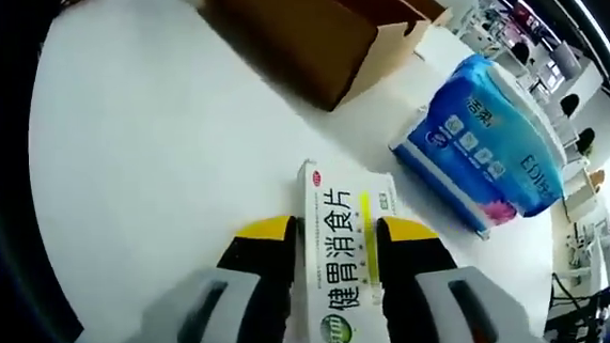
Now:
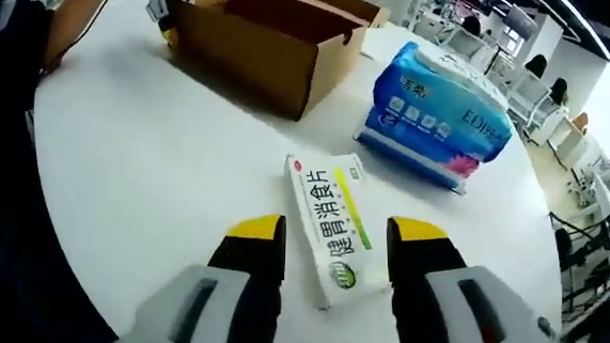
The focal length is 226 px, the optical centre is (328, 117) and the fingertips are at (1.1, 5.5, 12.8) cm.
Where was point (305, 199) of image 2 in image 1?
[315, 226]
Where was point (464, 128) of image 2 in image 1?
[518, 174]
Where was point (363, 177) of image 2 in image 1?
[393, 208]
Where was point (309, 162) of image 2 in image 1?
[331, 177]
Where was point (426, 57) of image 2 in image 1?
[503, 80]
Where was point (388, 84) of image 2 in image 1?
[451, 99]
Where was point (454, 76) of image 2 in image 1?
[526, 110]
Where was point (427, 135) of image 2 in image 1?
[476, 170]
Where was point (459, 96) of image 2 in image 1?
[525, 136]
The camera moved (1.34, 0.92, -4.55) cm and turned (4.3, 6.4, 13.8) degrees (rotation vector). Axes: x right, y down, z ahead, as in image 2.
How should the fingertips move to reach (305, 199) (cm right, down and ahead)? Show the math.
Match in image 1: (315, 226)
Lens distortion: small
Without the rotation = (315, 226) rotated by (-4.3, -6.4, -13.8) degrees = (319, 251)
Disparity in y = 251 − 199 = 52 px
Pixels from centre = 251 − 117 = 134 px
Depth = (focal length × move down − pixels from centre × move ahead) ÷ disparity = (226 × 0.92 − 134 × (-4.55)) ÷ 52 = (207.92 − (-609.7)) ÷ 52 = 817.62 ÷ 52 = 15.7 cm
Right of the camera ≈ -1.7 cm
Down from the camera ≈ 6.0 cm
From the fingertips = (right, down, depth) − fingertips = (-1.7, 6.0, 15.7) − (1.1, 5.5, 12.8) = (-2.8, 0.5, 2.9) cm
Is that point where the fingertips would close? no
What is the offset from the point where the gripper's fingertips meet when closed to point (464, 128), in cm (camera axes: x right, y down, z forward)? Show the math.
Match in image 1: (518, 174)
Lens distortion: too large to triangulate
Depth ≈ 18.5 cm
Right of the camera ≈ 12.8 cm
Down from the camera ≈ 1.0 cm
From the fingertips = (right, down, depth) − fingertips = (12.8, 1.0, 18.5) − (1.1, 5.5, 12.8) = (11.7, -4.5, 5.7) cm
Is that point where the fingertips would close? no
